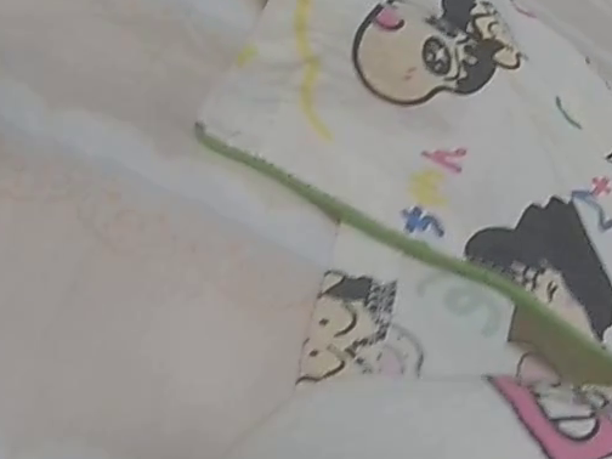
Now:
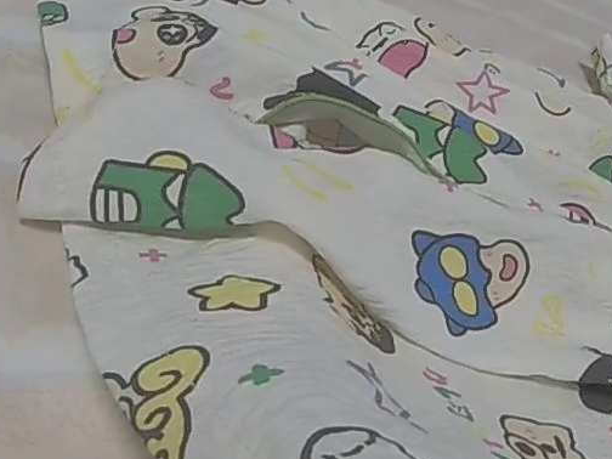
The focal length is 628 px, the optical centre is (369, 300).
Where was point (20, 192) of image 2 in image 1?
[115, 216]
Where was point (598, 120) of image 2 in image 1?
out of view
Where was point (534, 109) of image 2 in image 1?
out of view
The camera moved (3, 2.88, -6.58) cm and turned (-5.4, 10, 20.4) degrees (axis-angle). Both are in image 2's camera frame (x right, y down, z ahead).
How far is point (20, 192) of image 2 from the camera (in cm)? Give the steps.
Match in image 1: (115, 216)
Lens distortion: too large to triangulate
Depth by eye ≈ 17.5 cm
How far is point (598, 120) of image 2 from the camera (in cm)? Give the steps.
Match in image 1: out of view, so can't triangulate
Depth by eye ≈ 36.9 cm
